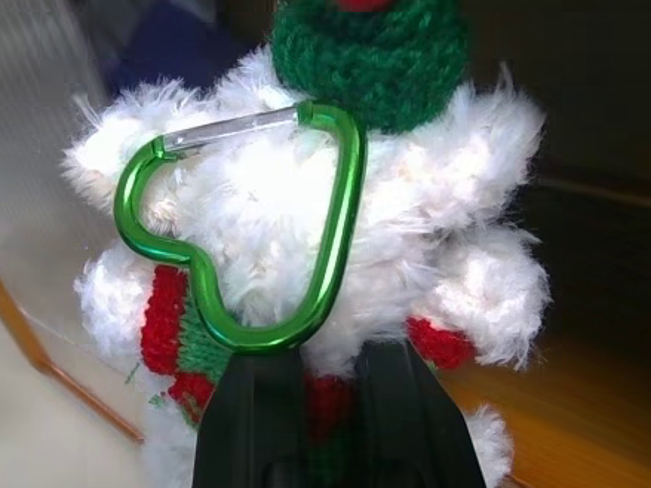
Camera-to-spot at pixel [190, 126] range? I need it in centimetres. Round it. Digits only.
10
Camera-to-spot at pixel [190, 367] range? I need it in centimetres. Round it. Digits only.
10
Camera-to-spot at pixel [267, 192] range? I need it in centimetres. Round it. Digits only.
9
Camera-to-spot at pixel [364, 128] range? I need it in centimetres. Round it. Digits only.
9
Camera-to-spot at pixel [350, 349] range? I need it in centimetres. Round it. Digits only.
9
